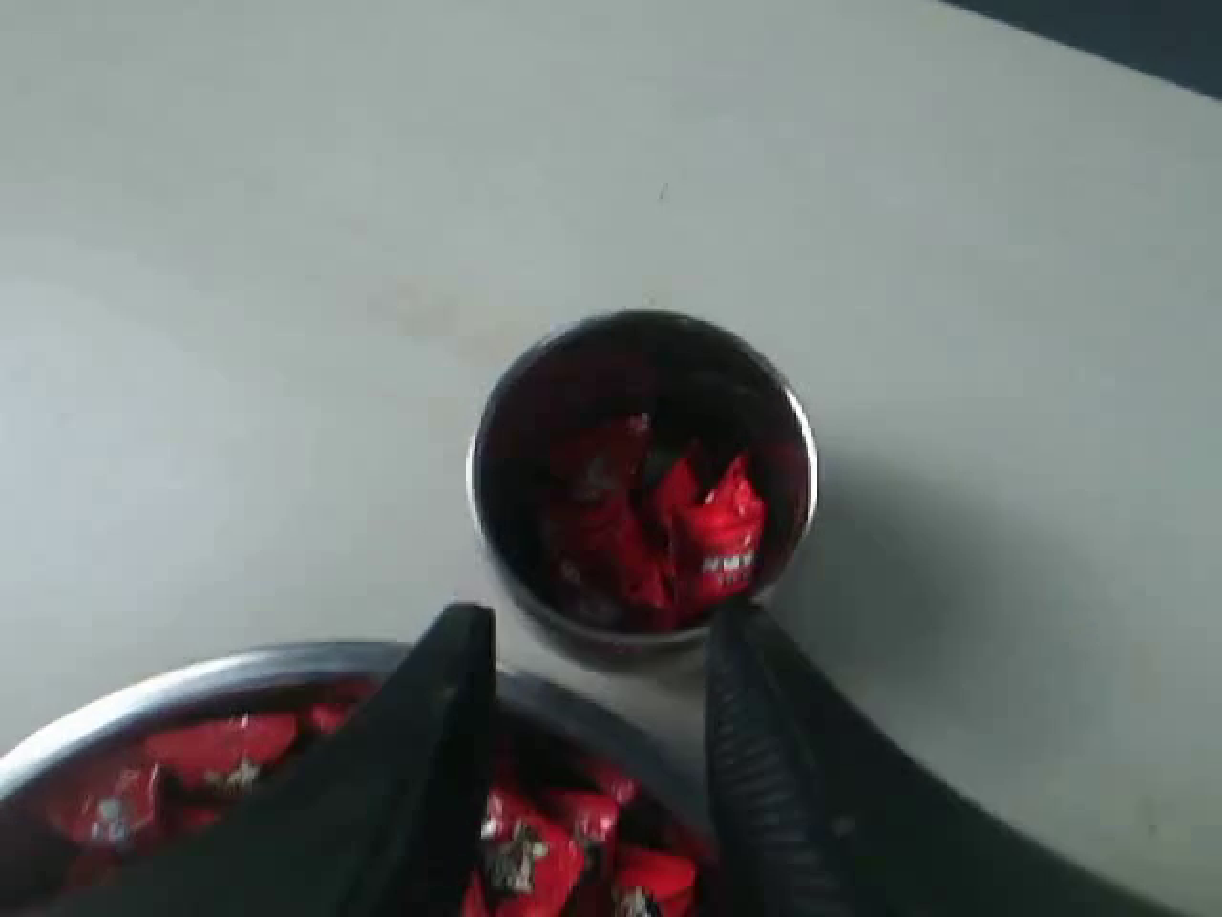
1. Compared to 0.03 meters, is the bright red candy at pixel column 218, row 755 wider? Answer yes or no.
No
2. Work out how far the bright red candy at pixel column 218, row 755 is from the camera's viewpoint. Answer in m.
0.207
